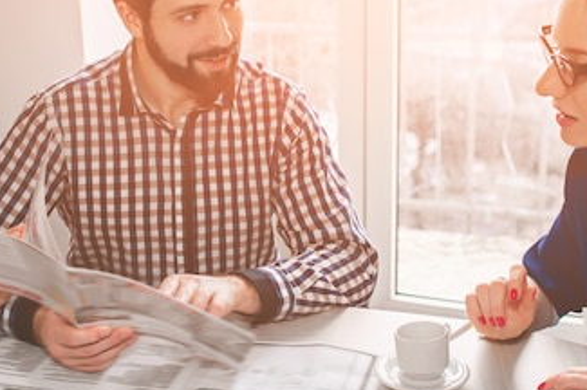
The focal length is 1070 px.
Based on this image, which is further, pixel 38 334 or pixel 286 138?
pixel 286 138

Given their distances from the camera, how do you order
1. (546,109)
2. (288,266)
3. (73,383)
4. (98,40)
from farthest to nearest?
(546,109) > (98,40) > (288,266) > (73,383)

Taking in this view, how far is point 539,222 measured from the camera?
3485 mm

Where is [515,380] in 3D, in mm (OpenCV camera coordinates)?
(265, 222, 1304)

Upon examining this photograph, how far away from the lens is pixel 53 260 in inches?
48.3

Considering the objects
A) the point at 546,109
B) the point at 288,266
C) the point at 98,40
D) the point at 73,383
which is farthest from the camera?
the point at 546,109

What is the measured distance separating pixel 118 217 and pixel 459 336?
0.63 meters

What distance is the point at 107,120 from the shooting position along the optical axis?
1744mm

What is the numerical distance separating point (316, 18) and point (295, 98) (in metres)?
1.31

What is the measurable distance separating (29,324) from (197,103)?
506 mm

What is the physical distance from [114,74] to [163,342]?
21.4 inches

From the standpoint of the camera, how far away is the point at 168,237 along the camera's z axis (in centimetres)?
177

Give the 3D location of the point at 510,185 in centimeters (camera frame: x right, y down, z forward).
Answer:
(69, -3, 350)

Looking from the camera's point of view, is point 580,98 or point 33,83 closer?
point 580,98

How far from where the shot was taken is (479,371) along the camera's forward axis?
1327 mm

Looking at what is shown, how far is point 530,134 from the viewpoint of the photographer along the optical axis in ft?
11.2

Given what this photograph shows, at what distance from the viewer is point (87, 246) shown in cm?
180

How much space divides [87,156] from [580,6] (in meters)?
0.81

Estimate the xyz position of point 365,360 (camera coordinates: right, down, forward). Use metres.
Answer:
(0.09, 0.21, 1.35)

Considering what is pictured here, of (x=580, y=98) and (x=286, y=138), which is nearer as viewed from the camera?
(x=580, y=98)

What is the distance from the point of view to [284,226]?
1.75 meters

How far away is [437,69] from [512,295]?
2032 mm

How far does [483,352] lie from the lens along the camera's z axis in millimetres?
1377
